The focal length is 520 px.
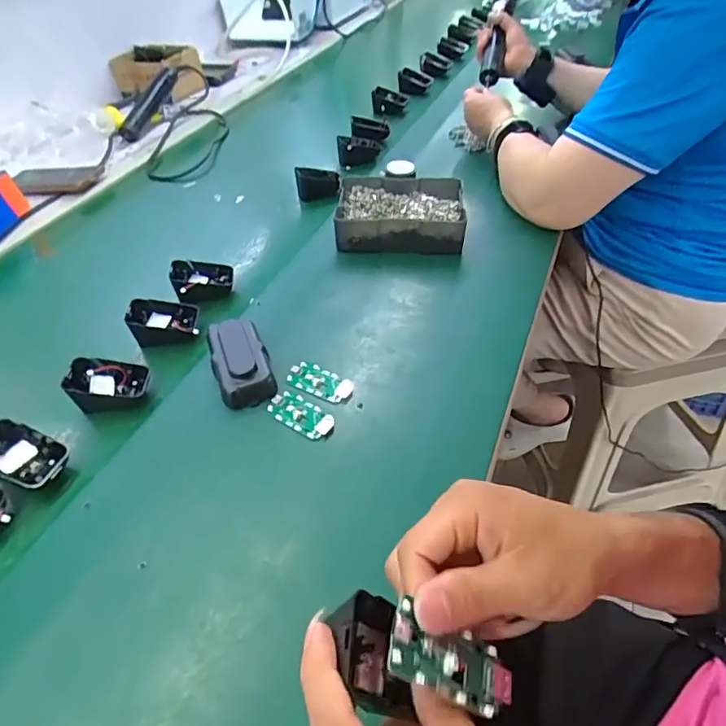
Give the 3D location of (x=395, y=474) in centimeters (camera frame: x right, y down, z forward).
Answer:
(2.7, 9.2, 42.8)

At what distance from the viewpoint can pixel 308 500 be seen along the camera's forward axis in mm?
406

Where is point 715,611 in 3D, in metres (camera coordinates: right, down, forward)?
(0.203, 0.143, 0.302)

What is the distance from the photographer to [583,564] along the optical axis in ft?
0.82

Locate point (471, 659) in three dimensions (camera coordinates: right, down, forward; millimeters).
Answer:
(49, 133, 235)

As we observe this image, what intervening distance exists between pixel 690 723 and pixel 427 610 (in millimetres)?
318

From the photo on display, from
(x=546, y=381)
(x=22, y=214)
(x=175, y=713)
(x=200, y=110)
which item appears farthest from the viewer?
(x=546, y=381)

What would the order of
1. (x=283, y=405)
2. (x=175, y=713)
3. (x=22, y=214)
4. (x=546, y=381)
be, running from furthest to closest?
(x=546, y=381) > (x=22, y=214) > (x=283, y=405) > (x=175, y=713)

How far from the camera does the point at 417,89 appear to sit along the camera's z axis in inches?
43.03

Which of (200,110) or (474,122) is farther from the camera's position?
(200,110)

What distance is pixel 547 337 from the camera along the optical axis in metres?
0.81

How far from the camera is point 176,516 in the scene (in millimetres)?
400

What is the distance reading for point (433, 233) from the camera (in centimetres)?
62.8

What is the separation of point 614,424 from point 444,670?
77.2cm

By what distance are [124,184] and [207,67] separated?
1.736ft

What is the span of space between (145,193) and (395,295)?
55.7cm

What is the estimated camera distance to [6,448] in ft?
1.44

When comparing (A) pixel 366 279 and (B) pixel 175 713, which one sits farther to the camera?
(A) pixel 366 279

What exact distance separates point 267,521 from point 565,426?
83.5 cm

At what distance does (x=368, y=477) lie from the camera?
427 millimetres

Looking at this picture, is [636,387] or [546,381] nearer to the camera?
[636,387]

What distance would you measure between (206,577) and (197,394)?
17.6 cm

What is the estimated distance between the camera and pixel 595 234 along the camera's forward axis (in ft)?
2.51
